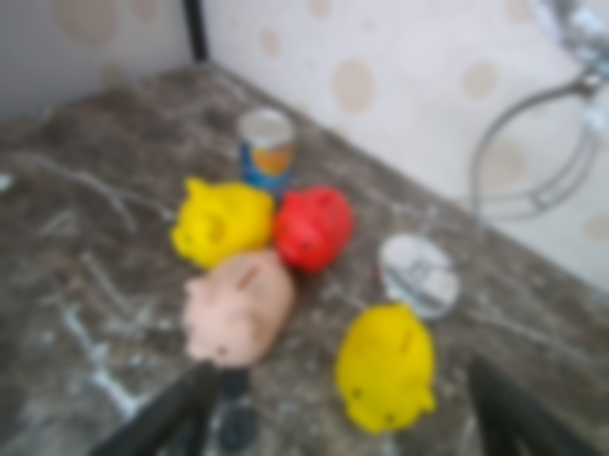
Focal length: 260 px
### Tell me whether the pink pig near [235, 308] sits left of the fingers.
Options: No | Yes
Yes

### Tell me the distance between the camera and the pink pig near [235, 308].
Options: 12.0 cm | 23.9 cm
23.9 cm

